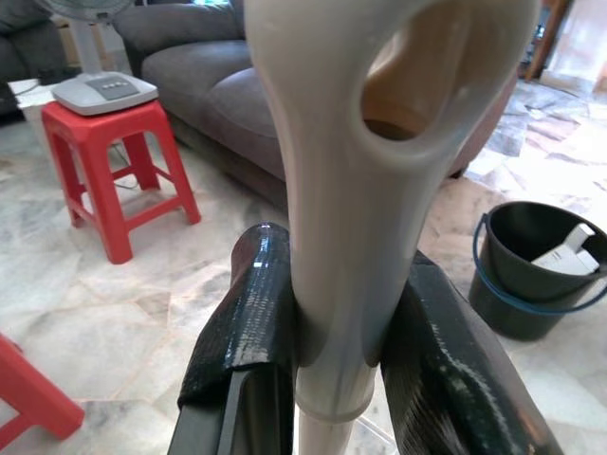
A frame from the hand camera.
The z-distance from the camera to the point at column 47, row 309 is 977 mm.
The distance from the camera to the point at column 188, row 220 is 1262 mm.
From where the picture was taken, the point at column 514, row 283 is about 846 mm away.
